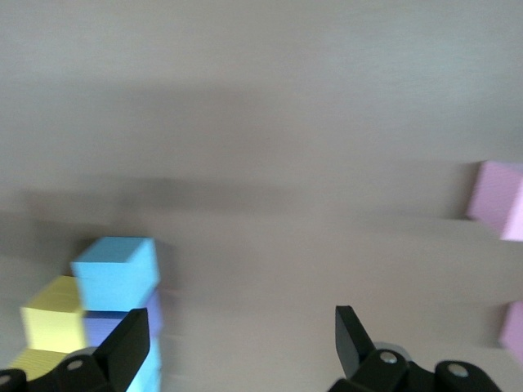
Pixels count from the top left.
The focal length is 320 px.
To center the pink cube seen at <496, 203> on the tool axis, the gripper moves 24 cm right and 4 cm up.
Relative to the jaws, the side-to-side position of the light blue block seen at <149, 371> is 14 cm left.
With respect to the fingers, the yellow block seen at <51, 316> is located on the left.
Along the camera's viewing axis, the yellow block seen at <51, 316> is 35 cm out.
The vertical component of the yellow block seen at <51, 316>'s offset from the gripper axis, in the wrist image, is 9 cm down.
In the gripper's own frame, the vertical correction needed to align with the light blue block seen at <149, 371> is 19 cm down.
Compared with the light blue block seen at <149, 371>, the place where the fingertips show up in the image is higher.
